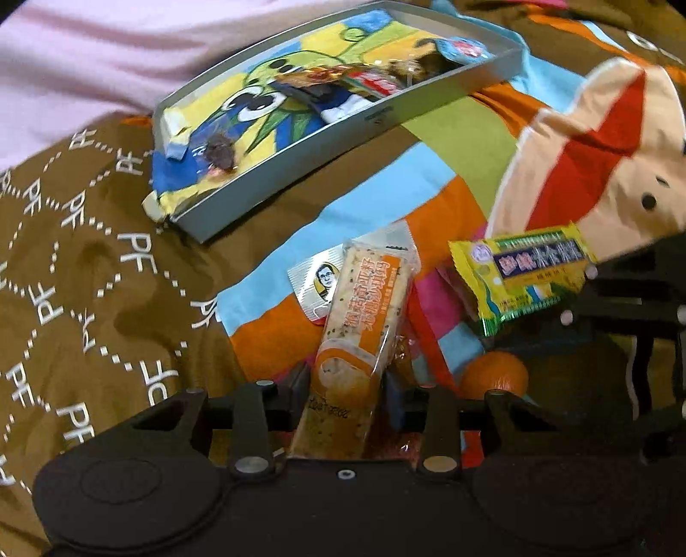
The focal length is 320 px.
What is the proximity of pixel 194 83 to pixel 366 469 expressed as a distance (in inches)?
17.35

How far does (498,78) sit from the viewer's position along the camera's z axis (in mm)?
227

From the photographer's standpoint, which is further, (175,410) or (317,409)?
(317,409)

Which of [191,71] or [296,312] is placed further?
[191,71]

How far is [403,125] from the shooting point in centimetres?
22.9

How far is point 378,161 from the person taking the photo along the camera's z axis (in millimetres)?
225

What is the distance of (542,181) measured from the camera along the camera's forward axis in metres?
0.21

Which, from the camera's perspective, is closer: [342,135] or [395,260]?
[395,260]

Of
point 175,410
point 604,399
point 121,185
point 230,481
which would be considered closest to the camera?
point 230,481

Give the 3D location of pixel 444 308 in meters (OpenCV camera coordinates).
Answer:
(0.060, 0.008, 0.191)

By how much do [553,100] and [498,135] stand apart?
4.27 inches

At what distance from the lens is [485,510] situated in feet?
0.14

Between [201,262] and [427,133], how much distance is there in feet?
0.68

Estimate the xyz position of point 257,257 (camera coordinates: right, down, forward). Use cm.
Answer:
(-6.8, -2.9, 23.3)

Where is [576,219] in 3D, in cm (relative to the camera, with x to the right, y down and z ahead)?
(17.7, -5.9, 19.6)

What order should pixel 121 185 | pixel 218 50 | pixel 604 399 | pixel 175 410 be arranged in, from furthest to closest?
pixel 218 50 > pixel 121 185 > pixel 604 399 > pixel 175 410

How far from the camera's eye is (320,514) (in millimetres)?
46

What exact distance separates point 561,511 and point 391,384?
0.293 feet

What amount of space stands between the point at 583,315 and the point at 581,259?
6.8 centimetres

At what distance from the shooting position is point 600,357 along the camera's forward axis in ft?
0.47

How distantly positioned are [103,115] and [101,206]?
0.23 meters

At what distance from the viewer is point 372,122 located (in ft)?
0.70

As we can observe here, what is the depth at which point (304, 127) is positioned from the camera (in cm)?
25.3
